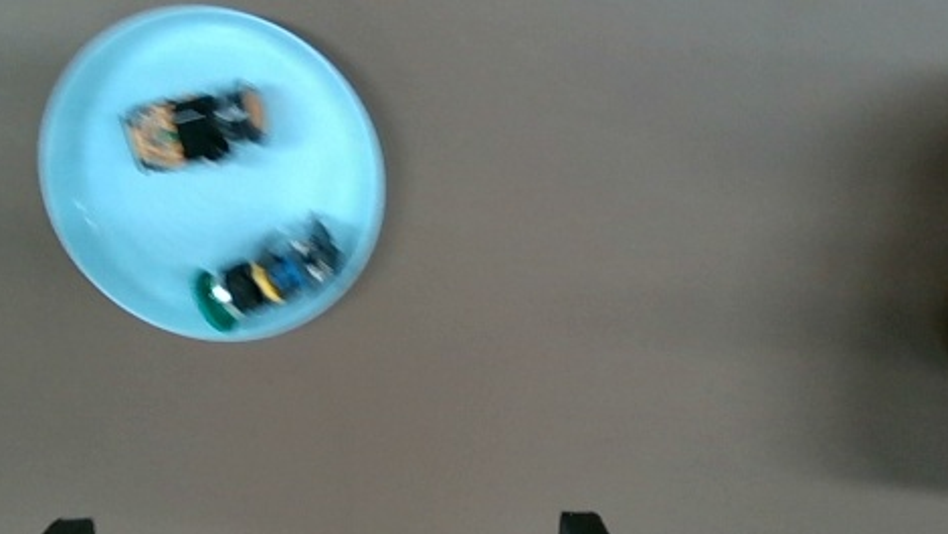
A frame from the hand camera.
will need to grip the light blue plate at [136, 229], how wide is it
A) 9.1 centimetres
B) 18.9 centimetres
B
